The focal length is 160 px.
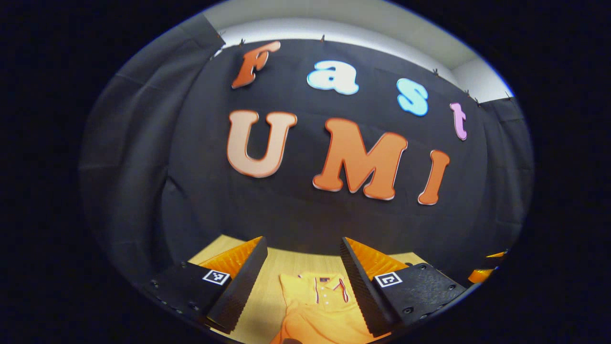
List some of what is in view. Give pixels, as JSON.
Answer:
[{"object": "shirt", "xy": [318, 306]}]

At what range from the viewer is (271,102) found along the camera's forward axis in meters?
0.565

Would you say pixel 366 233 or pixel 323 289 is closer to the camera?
pixel 323 289

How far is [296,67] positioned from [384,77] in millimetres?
423

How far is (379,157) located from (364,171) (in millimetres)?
93

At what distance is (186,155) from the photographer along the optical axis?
23.03 inches

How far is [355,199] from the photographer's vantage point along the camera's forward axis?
2.037ft

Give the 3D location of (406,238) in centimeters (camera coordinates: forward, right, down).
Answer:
(59.2, 51.8, 36.3)

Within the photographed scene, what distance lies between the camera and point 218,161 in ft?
2.011

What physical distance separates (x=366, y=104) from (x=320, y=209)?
54.6 centimetres

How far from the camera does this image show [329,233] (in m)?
0.649

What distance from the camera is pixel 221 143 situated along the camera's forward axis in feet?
1.982

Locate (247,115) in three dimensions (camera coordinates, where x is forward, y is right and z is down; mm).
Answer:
(579, -250, -292)

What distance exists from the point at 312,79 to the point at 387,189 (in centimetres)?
63.0

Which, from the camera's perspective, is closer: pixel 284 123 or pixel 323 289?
pixel 323 289

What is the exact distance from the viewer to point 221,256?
0.095 metres

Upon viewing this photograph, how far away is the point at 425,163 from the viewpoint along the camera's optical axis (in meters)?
0.541

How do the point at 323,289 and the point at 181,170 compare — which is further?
the point at 181,170
